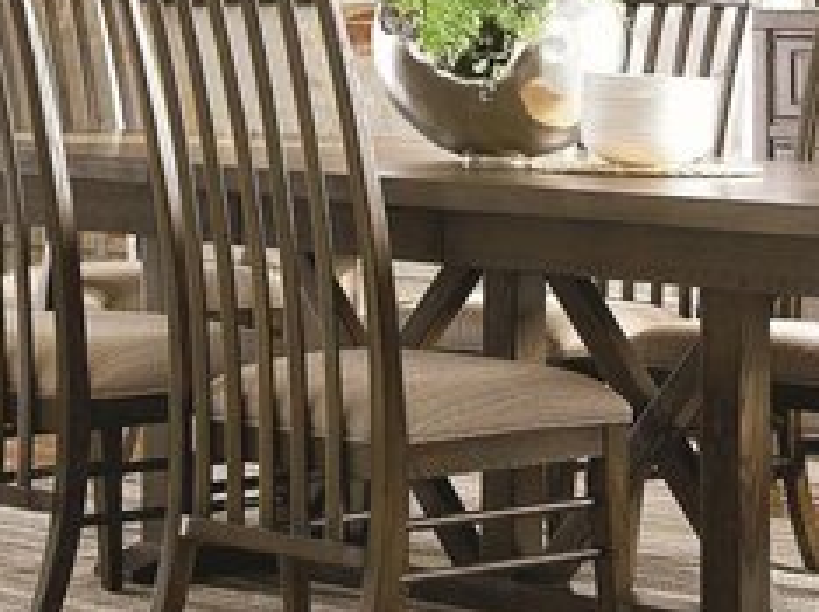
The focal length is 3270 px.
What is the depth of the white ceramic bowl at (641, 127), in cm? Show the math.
Opposite edges: (580, 121), (718, 121)
Actual size ≈ 20.0 cm
Size in pixels = 718 - 580 = 138 px
Distance from the camera = focal length · actual size / size in pixels = 3270 · 20.0 / 138 = 473.9 cm
